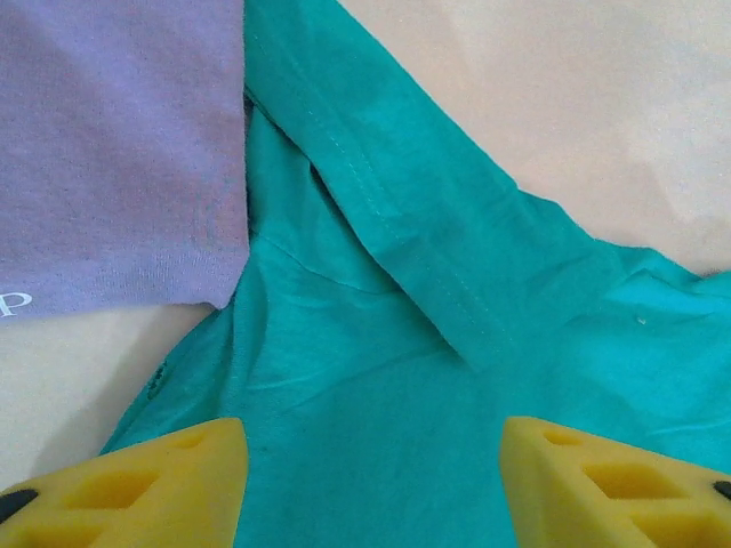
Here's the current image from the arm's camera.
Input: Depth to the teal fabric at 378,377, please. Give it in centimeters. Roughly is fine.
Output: 16 centimeters
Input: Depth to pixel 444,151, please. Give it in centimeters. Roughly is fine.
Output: 17 centimeters
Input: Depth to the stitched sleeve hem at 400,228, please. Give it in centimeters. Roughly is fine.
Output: 16 centimeters
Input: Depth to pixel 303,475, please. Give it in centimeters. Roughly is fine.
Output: 15 centimeters
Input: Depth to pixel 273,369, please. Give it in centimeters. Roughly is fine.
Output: 14 centimeters
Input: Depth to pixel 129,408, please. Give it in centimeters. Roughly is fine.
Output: 12 centimeters
